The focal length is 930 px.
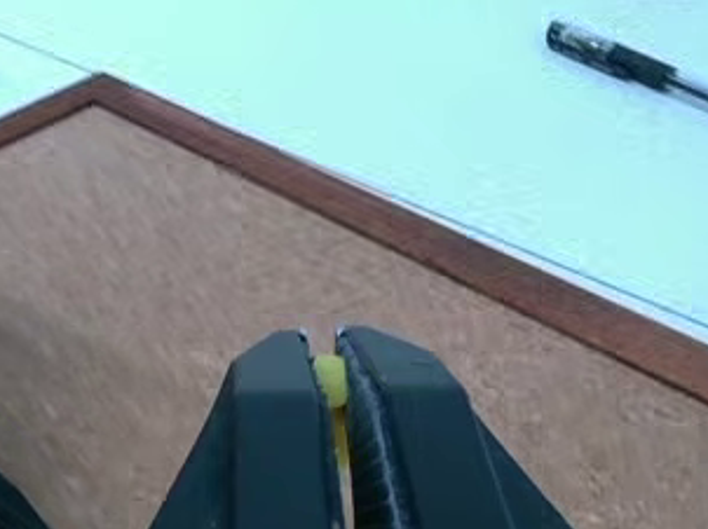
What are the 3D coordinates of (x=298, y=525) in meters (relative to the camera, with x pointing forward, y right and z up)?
(0.064, -0.004, -0.018)

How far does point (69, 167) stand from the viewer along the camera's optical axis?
0.32 metres

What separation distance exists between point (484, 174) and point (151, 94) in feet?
0.43

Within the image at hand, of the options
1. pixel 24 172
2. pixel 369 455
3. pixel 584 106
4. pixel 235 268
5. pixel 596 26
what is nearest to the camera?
pixel 369 455

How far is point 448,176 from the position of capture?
0.34 m

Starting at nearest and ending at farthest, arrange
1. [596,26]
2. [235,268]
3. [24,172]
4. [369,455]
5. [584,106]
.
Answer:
1. [369,455]
2. [235,268]
3. [24,172]
4. [584,106]
5. [596,26]

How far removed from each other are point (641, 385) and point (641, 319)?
22 mm

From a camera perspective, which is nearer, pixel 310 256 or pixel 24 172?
pixel 310 256

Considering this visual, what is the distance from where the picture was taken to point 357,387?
0.289 ft

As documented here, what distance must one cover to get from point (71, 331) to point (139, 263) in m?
0.03

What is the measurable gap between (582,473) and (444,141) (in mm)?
175

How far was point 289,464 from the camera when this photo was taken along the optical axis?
7.0 cm

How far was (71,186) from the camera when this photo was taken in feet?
1.00

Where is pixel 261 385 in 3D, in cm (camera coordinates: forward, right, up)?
(8.1, -0.8, -1.1)

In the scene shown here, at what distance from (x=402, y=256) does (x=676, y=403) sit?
8.5 cm

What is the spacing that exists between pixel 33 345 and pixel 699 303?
19.1cm

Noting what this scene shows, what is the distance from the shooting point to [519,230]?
1.019ft

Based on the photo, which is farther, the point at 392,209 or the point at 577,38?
the point at 577,38

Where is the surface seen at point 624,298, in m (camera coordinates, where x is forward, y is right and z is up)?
(0.283, 0.079, -0.010)

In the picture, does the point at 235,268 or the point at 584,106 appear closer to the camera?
the point at 235,268

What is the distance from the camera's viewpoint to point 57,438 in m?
0.21

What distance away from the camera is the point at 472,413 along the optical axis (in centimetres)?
8.0

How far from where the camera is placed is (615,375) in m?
0.23
